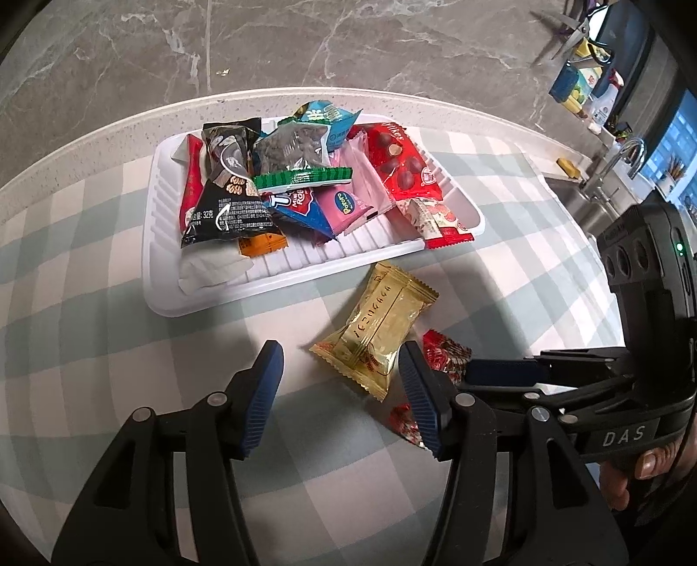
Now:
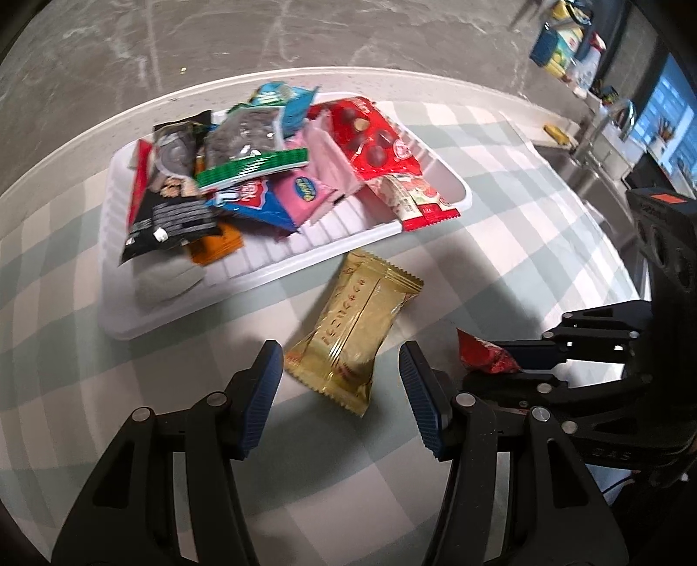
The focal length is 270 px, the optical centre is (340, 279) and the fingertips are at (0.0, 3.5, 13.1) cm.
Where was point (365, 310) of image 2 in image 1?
[390, 312]
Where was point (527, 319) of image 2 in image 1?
[524, 337]
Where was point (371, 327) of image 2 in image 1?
[394, 327]
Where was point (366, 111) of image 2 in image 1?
[399, 138]
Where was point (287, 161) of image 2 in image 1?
[334, 177]
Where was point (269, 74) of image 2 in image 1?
[312, 90]
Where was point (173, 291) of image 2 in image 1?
[217, 278]
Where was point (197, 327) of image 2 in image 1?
[238, 313]
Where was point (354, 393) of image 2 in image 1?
[376, 381]
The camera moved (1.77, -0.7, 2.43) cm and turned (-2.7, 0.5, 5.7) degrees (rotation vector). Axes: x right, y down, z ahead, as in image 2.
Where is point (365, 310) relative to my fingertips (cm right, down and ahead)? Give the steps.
In image 1: (390, 312)
Lens distortion: small
Corrected for the turn = (390, 312) rotated by (2.7, -0.5, -5.7) degrees = (390, 294)
Shift in x = 390 - 365 = 25 px
Pixels from centre = 390 - 340 = 50 px
Depth = (focal length * move right - pixels from centre * move ahead) / shift = (270 * 1.77 - 50 * 2.43) / 25 = (477.9 - 121.5) / 25 = 356.4 / 25 = 14.3 cm
Right of the camera = (x - centre x) * depth / focal length = (365 - 340) * 14.3 / 270 = 1.3 cm
Down from the camera = (y - centre y) * depth / focal length = (310 - 279) * 14.3 / 270 = 1.6 cm
Offset = (right, down, depth) - fingertips = (1.3, 1.6, 14.3) - (0.0, 3.5, 13.1) = (1.3, -1.9, 1.2) cm
If I closed now, would that point be between the fingertips? no
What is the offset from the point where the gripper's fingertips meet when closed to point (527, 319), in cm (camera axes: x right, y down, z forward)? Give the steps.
In image 1: (524, 337)
Lens distortion: large, but it mostly cancels out here
Corrected for the turn = (524, 337) rotated by (2.7, -0.5, -5.7) degrees = (523, 305)
Shift in y = 305 - 319 = -14 px
Pixels from centre = 305 - 279 = 26 px
Depth = (focal length * move down - pixels from centre * move ahead) / shift = (270 * (-0.7) - 26 * 2.43) / (-14) = (-189 - 63.18) / (-14) = -252.18 / (-14) = 18.0 cm
Right of the camera ≈ 15.3 cm
Down from the camera ≈ 3.3 cm
Offset = (right, down, depth) - fingertips = (15.3, 3.3, 18.0) - (0.0, 3.5, 13.1) = (15.3, -0.2, 4.9) cm
If I closed now, would that point be between the fingertips? no
